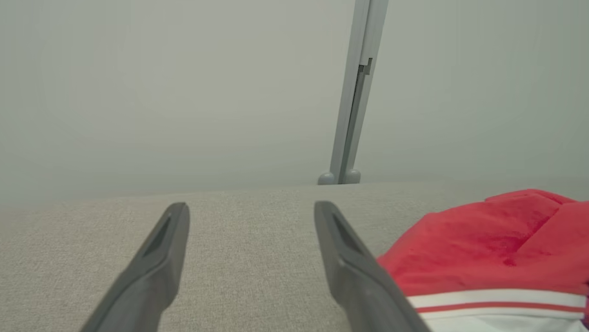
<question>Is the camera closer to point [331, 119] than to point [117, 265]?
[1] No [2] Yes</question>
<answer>[1]</answer>
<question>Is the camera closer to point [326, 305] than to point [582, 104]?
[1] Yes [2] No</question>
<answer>[1]</answer>
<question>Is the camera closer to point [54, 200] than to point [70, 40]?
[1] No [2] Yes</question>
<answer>[1]</answer>
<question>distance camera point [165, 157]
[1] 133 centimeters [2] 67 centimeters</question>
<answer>[2]</answer>
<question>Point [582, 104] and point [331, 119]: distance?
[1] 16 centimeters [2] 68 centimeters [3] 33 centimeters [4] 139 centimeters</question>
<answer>[2]</answer>
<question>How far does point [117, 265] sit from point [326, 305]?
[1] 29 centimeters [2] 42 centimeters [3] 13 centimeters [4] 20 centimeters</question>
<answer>[4]</answer>
